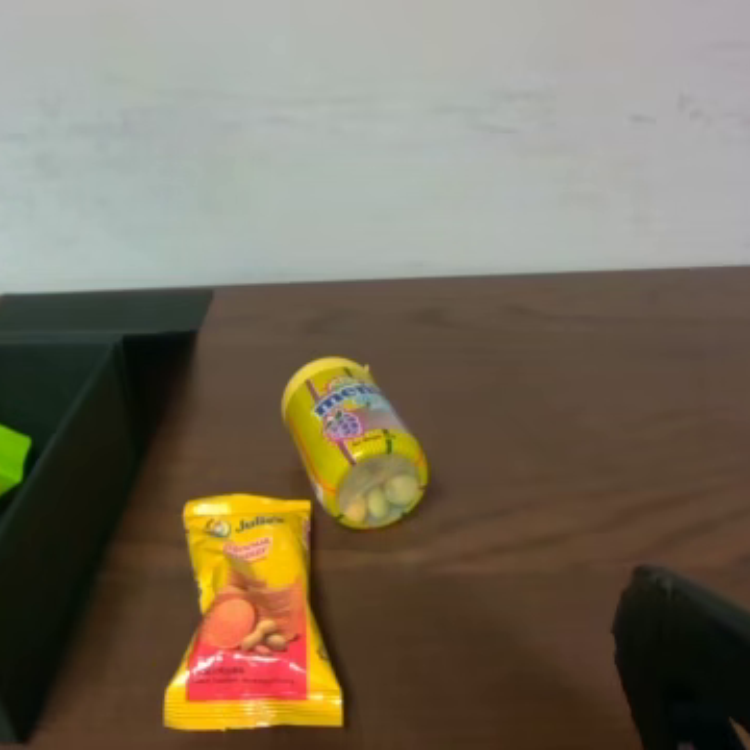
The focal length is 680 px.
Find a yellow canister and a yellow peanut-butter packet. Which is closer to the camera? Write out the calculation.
Yellow canister: at (361, 451), depth ≈ 31.1 cm
Yellow peanut-butter packet: at (255, 680), depth ≈ 24.9 cm
Depths: 24.9 < 31.1
Answer: yellow peanut-butter packet
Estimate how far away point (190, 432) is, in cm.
42.4
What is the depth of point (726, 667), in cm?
7.0
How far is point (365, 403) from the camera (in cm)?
33.8
